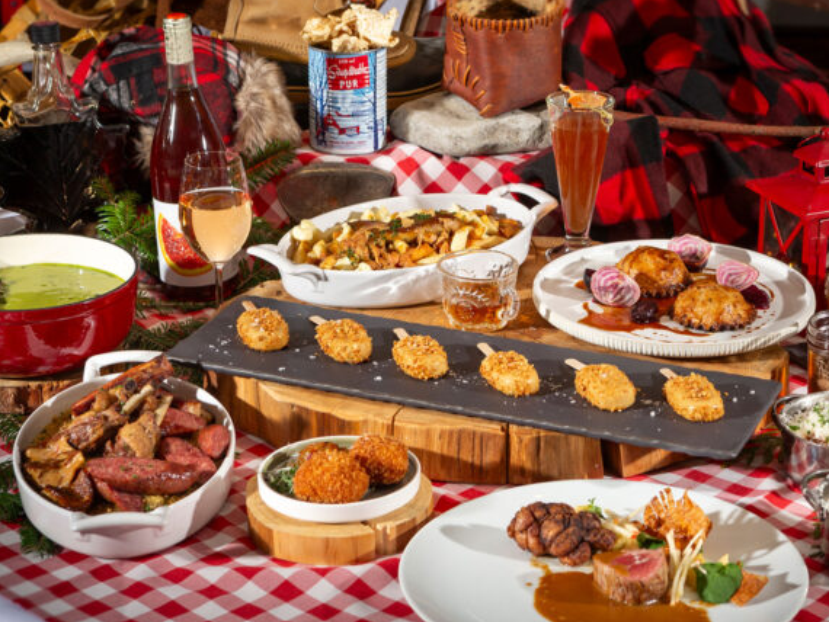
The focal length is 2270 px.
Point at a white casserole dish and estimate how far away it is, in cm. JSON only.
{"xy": [399, 279], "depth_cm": 202.5}
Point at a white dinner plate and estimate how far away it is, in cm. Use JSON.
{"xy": [506, 582], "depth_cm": 168.1}
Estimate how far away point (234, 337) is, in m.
1.947
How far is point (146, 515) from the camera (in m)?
1.714
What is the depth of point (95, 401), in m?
1.810
